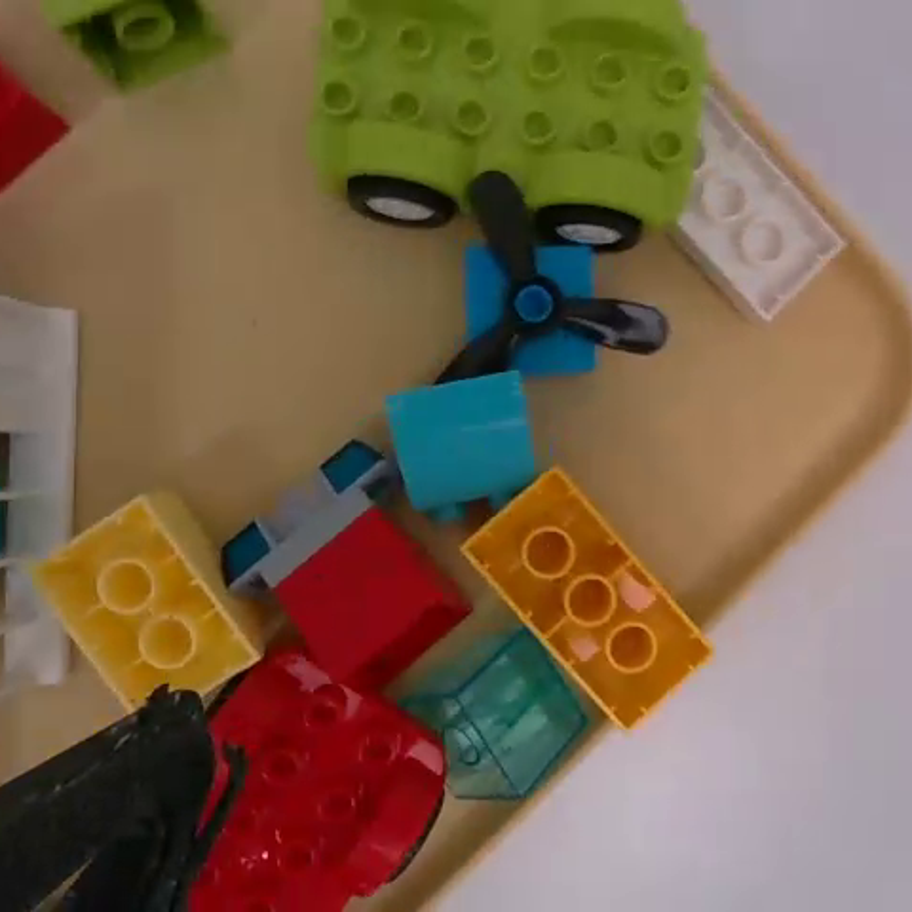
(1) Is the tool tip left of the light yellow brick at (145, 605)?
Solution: No.
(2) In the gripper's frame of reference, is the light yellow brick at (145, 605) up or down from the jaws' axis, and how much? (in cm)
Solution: Move the gripper 3 centimeters down.
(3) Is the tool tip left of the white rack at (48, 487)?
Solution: No.
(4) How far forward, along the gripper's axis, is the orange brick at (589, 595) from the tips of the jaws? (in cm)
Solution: It's 8 centimeters.
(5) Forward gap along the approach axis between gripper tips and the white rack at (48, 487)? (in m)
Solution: Around 0.10 meters forward.
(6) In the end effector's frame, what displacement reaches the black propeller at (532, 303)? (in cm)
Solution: Move 1 centimeter left, 3 centimeters up and 11 centimeters forward.
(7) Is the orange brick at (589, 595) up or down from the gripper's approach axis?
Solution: In the gripper's frame, pointing straight at the orange brick at (589, 595) requires the gripper to move down.
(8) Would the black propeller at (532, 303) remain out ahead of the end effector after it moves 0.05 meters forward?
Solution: Yes.
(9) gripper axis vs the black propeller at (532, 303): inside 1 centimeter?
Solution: No.
